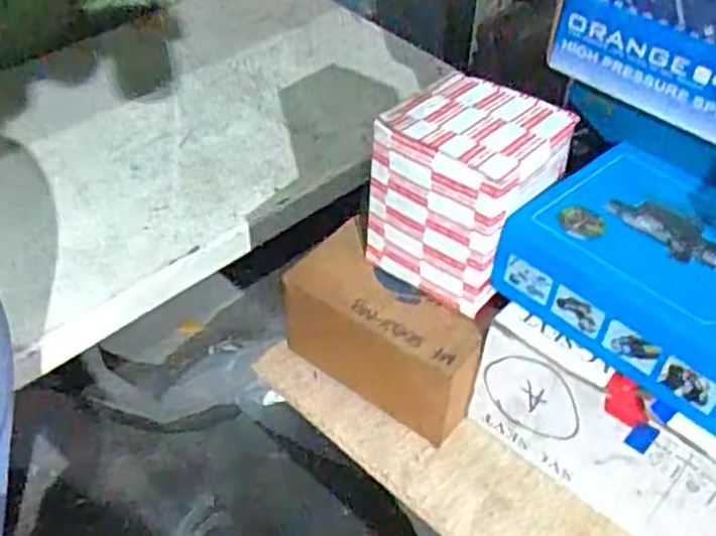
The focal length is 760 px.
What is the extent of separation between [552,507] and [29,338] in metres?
0.43

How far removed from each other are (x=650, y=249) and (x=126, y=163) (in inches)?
21.55

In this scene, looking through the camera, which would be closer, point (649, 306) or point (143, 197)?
point (649, 306)

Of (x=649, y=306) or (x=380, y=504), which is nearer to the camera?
(x=649, y=306)

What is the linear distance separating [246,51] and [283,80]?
0.09 metres

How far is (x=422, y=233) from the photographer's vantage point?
1.477 ft

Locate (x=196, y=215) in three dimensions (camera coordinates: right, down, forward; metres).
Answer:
(-0.156, -0.051, 0.731)

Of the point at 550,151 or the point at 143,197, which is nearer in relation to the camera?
the point at 550,151

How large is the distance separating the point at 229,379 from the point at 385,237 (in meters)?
0.34

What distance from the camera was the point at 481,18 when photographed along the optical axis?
2.656 feet

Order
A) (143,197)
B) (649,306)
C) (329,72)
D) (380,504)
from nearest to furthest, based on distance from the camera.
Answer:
1. (649,306)
2. (380,504)
3. (143,197)
4. (329,72)

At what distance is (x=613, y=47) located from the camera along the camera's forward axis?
44.8 cm

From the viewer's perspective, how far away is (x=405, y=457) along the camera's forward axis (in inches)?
19.03

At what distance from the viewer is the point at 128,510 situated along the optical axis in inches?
26.89

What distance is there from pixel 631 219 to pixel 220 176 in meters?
0.47

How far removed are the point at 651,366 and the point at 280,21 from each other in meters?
0.75

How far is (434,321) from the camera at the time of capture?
0.46 metres

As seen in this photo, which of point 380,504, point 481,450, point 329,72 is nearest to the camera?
point 481,450

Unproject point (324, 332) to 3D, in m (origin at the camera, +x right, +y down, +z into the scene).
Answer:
(-0.022, 0.042, 0.489)

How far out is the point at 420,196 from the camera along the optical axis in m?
0.44

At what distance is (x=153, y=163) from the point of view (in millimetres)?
786

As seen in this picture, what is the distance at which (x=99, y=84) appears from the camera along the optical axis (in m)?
0.88

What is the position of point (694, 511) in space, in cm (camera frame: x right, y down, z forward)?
(17.7, 12.8, 40.1)
